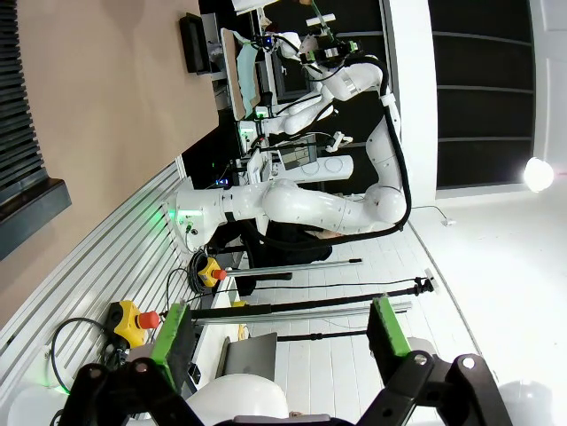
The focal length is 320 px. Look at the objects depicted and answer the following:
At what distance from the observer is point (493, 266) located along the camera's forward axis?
342.8 centimetres

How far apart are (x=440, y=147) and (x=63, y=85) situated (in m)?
5.579

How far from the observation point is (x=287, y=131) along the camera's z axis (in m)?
2.033

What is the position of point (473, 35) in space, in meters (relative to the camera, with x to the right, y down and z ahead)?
(3.126, -2.990, 3.988)

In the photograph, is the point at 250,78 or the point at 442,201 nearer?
the point at 250,78

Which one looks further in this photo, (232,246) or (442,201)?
(442,201)

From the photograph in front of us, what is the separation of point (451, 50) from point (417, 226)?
2933 millimetres

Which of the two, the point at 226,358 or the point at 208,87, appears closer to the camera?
the point at 208,87

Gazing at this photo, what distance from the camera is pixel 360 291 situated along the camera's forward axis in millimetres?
3589

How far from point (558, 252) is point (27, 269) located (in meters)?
5.184

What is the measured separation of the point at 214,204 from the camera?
3.248 feet

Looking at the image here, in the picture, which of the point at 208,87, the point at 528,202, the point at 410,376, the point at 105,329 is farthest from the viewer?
the point at 528,202

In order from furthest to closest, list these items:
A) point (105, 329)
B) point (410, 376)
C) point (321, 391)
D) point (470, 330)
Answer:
1. point (470, 330)
2. point (321, 391)
3. point (105, 329)
4. point (410, 376)

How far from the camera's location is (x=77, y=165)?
0.364 metres

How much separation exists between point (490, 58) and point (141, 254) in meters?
5.835

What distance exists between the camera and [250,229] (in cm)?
255.3

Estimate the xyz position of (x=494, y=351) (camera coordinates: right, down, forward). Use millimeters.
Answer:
(2021, 1267, 2402)

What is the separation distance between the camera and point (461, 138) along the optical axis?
4.818 metres

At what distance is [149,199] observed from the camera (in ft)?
2.741

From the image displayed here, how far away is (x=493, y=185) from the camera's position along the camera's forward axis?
16.864 ft

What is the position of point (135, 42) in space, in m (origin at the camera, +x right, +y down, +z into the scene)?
(-0.285, -0.339, 0.510)

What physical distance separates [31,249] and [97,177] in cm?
16.5

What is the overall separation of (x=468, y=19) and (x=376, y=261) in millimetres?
4185
